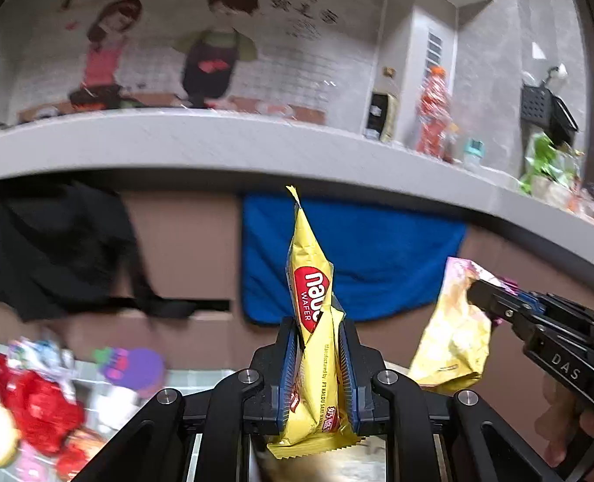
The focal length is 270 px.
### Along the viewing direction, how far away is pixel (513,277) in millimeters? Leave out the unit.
336

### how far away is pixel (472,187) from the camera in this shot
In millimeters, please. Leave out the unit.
338

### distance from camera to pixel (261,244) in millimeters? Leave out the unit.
291

